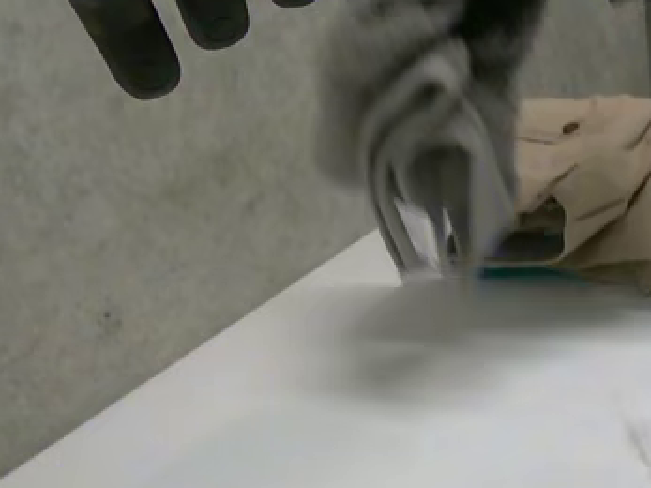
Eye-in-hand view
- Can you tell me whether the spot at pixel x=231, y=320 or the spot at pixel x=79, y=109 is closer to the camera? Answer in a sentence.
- Of the spot at pixel x=231, y=320 and the spot at pixel x=79, y=109, the one in front from the camera's view is the spot at pixel x=79, y=109.
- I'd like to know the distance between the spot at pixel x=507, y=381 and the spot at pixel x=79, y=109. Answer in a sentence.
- Measured point to point, the spot at pixel x=507, y=381 and the spot at pixel x=79, y=109 are 18.5 in apart.
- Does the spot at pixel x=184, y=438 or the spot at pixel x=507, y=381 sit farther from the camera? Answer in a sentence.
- Out of the spot at pixel x=184, y=438 and the spot at pixel x=507, y=381, the one further from the camera is the spot at pixel x=184, y=438.
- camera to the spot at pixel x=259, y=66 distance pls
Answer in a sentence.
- From where the picture was taken, the spot at pixel x=259, y=66 is about 33.8 in away.
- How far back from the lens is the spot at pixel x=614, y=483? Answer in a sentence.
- The depth at the spot at pixel x=614, y=483 is 14.6 in.
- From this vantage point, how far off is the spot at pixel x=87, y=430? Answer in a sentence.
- The spot at pixel x=87, y=430 appears at a camera distance of 27.4 in.
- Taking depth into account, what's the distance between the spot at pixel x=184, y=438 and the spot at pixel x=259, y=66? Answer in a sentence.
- As the crow flies, the spot at pixel x=184, y=438 to the spot at pixel x=259, y=66 is 17.3 in.
